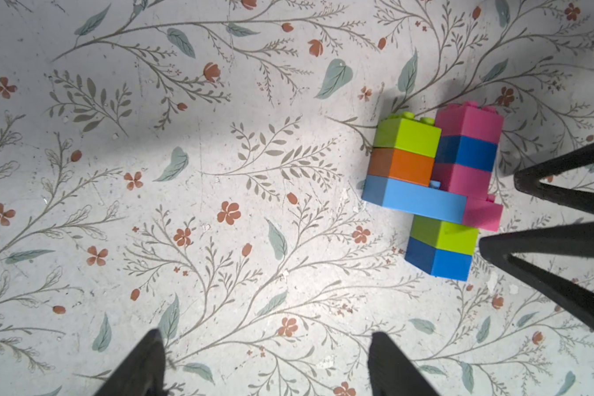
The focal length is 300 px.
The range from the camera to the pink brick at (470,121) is 20.7 cm.
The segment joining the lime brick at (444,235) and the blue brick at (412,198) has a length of 3.7 cm.
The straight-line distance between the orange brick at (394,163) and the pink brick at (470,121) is 6.3 cm.
